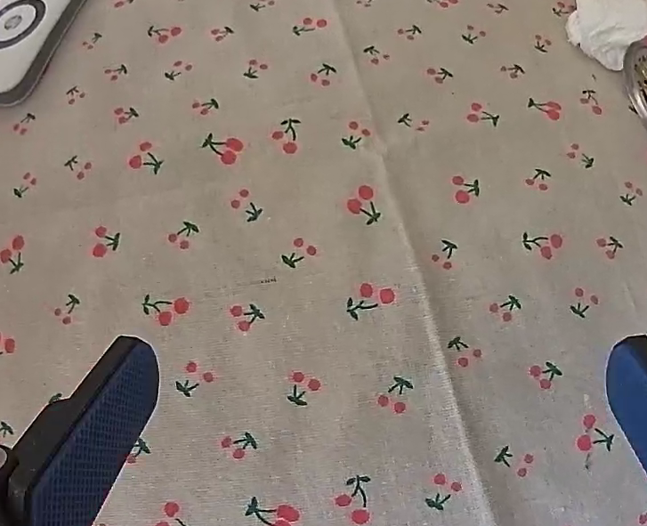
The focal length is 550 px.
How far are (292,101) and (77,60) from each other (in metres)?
0.123

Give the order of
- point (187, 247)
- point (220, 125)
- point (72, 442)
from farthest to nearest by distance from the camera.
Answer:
point (220, 125) > point (187, 247) > point (72, 442)

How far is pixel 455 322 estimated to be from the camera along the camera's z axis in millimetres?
199

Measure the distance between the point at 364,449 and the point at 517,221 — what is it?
0.110 m

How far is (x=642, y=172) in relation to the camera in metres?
0.224

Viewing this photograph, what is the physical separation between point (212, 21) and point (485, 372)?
0.708 ft

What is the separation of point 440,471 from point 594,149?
6.36 inches

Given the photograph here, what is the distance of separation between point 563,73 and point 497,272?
0.400 feet

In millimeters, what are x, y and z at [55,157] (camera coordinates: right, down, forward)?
(-126, -44, 230)

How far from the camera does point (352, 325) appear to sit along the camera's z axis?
20.0 cm

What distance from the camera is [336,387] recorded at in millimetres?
191

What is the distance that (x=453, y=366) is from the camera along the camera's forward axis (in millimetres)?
193

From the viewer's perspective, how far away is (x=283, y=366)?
194 millimetres

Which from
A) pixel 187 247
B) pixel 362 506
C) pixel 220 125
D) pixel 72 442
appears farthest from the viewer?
pixel 220 125

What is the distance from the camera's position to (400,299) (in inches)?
8.01

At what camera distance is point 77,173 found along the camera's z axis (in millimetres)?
227

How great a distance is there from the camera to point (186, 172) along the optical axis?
0.227 meters

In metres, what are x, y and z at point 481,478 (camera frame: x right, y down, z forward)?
(0.053, 0.077, 0.176)

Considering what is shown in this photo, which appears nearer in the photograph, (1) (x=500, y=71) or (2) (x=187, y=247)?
(2) (x=187, y=247)

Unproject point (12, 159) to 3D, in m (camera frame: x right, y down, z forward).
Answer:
(-0.152, -0.044, 0.231)

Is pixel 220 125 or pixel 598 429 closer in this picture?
pixel 598 429

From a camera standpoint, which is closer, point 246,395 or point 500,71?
point 246,395

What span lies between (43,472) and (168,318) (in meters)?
0.131
